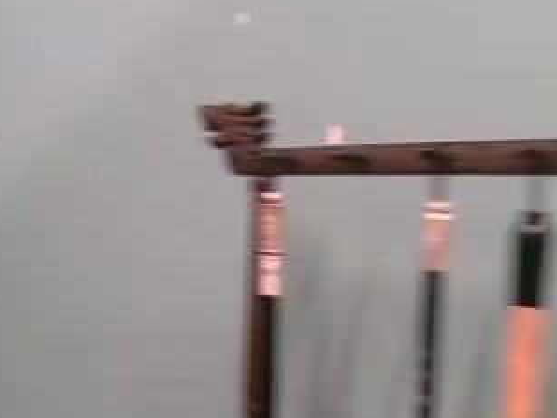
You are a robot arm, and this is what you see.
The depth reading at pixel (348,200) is 50.0cm.
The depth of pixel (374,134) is 48.4cm.
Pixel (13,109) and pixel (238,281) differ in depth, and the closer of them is pixel (238,281).
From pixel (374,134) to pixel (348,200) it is 4.9cm.
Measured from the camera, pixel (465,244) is 44.2cm away.
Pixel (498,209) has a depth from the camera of 42.8cm.
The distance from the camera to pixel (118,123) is 65.8cm.
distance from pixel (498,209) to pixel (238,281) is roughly 22.2cm
